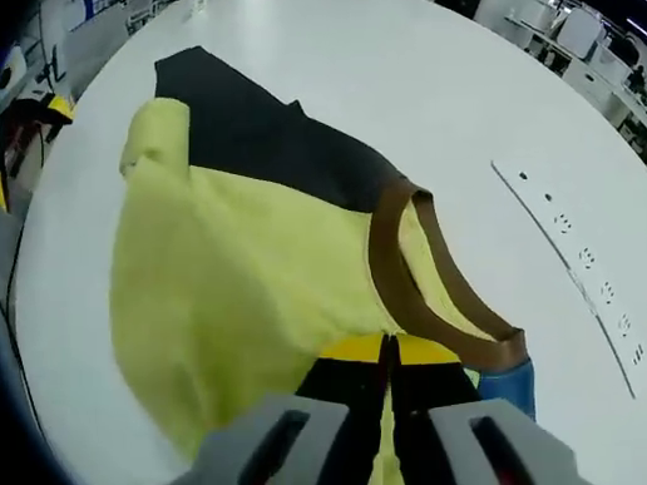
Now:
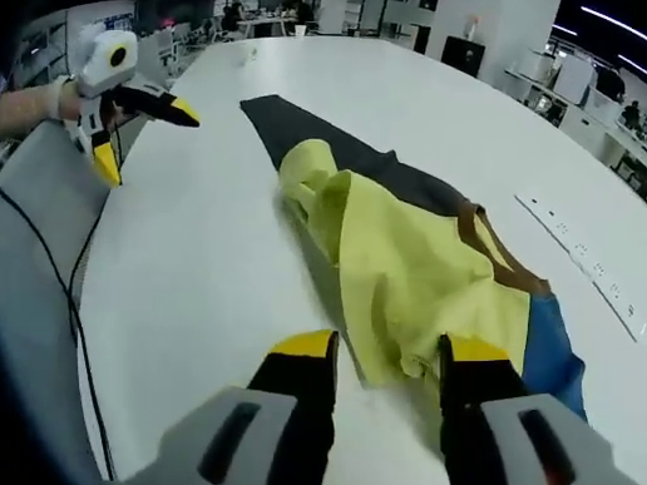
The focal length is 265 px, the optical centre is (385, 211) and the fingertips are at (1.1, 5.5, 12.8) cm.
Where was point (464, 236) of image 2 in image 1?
[375, 255]
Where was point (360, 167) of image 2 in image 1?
[233, 132]
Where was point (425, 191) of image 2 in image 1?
[331, 164]
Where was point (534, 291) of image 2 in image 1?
[494, 363]
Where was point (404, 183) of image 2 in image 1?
[300, 153]
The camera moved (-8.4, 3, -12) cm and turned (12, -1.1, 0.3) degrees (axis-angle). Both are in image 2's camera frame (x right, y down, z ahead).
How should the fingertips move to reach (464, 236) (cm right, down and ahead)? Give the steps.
Match in image 1: (375, 255)
Lens distortion: small
Without the rotation = (375, 255) rotated by (-12, 1.1, -0.3) degrees = (380, 315)
Shift in x = 380 - 464 = -84 px
Pixels from centre = 380 - 385 = -5 px
Depth = (focal length * move right - pixels from centre * move ahead) / shift = (265 * (-8.4) - (-5) * (-12)) / (-84) = (-2226 - 60) / (-84) = -2286 / (-84) = 27.2 cm
Right of the camera ~ 8.5 cm
Down from the camera ~ 2.7 cm
From the fingertips = (right, down, depth) - fingertips = (8.5, 2.7, 27.2) - (1.1, 5.5, 12.8) = (7.4, -2.8, 14.4) cm
If I closed now, would that point be between the fingertips? no
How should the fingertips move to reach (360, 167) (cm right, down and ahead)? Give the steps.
Match in image 1: (233, 132)
Lens distortion: too large to triangulate
Depth by eye ~ 32.7 cm
Right of the camera = (x - centre x) * depth / focal length = (360 - 385) * 32.7 / 265 = -3.1 cm
Down from the camera = (y - centre y) * depth / focal length = (167 - 211) * 32.7 / 265 = -5.4 cm
From the fingertips = (right, down, depth) - fingertips = (-3.1, -5.4, 32.7) - (1.1, 5.5, 12.8) = (-4.2, -10.9, 19.9) cm
If I closed now, would that point be between the fingertips? no
